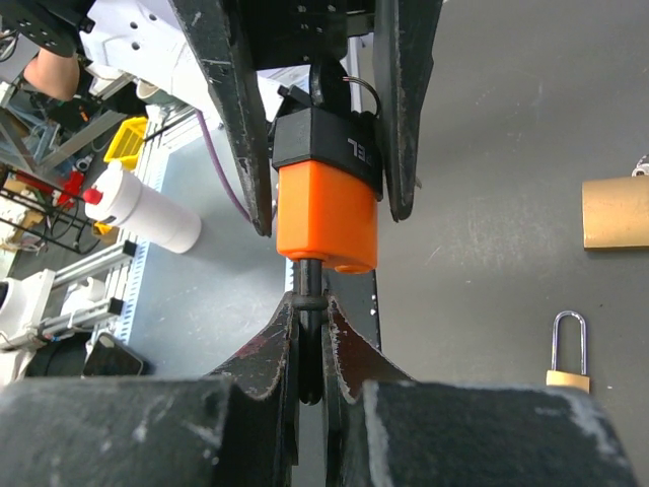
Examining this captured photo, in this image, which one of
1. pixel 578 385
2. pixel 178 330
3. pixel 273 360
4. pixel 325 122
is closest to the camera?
pixel 273 360

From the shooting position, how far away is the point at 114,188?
1.847 feet

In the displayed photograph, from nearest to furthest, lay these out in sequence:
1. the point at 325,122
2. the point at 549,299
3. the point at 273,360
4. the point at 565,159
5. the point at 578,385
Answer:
1. the point at 273,360
2. the point at 325,122
3. the point at 578,385
4. the point at 549,299
5. the point at 565,159

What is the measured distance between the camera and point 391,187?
0.132 meters

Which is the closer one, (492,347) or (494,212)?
(492,347)

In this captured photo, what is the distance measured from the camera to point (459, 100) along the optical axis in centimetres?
49.7

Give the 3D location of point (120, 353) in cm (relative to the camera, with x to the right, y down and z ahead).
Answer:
(-32.3, 16.9, 62.4)

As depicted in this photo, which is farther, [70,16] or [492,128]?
[492,128]

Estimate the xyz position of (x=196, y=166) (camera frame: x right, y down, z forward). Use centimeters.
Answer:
(-25.3, -15.8, 78.2)

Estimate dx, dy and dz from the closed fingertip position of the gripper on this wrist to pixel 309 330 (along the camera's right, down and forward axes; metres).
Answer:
(0.000, 0.002, -0.044)

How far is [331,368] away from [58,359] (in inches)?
35.51

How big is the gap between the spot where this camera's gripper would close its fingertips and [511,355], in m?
0.278

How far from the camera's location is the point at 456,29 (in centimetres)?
54.7

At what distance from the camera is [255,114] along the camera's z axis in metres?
0.132

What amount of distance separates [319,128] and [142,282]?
0.693 m

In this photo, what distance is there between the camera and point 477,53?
511 millimetres

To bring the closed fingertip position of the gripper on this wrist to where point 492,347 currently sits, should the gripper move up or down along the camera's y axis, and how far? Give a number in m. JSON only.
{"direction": "down", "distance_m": 0.073}

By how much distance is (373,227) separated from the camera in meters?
0.133

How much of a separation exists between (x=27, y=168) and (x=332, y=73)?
3.626 metres

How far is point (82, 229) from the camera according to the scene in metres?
2.747

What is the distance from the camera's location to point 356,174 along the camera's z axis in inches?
5.02

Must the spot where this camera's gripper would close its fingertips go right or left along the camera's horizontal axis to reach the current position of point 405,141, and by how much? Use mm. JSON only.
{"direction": "right", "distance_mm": 29}

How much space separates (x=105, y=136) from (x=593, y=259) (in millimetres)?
3486

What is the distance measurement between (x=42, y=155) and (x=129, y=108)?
2.375 metres

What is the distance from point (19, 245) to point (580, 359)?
3911 mm

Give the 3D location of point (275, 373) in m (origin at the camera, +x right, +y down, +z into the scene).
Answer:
(-0.010, 0.025, 0.077)

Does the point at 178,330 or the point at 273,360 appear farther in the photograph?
the point at 178,330
